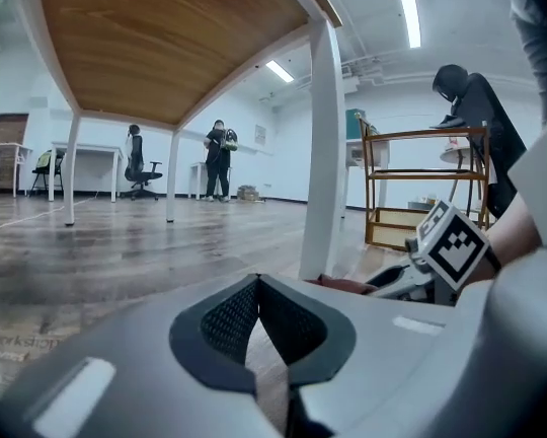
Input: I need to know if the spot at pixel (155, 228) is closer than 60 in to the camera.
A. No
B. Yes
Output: B. Yes
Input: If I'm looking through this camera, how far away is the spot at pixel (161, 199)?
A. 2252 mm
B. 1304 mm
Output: A. 2252 mm
